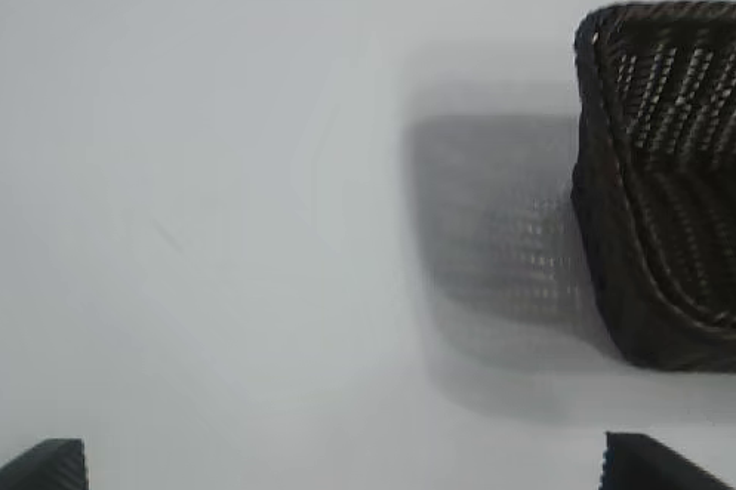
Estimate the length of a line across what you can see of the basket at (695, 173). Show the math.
Real size: about 19.0 cm
Edge pixels: (694, 2), (694, 369)
Size in the image = 369 - 2 = 367 px
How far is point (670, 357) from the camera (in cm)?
37.9
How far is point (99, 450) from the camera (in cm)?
35.5
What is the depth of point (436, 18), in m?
0.532
